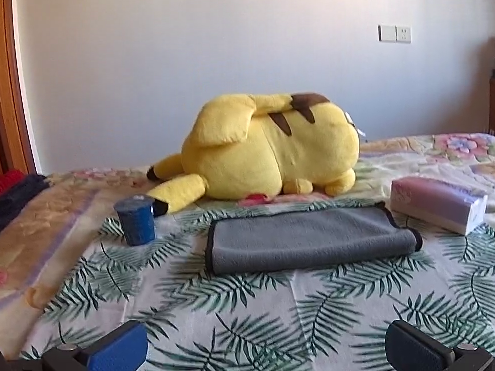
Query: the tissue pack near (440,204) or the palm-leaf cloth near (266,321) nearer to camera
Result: the palm-leaf cloth
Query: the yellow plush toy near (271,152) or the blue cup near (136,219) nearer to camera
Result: the blue cup
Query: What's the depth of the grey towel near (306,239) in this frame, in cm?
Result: around 52.7 centimeters
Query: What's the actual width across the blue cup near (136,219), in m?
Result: around 0.060 meters
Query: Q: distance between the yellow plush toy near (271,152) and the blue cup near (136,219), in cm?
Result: around 32.5 centimeters
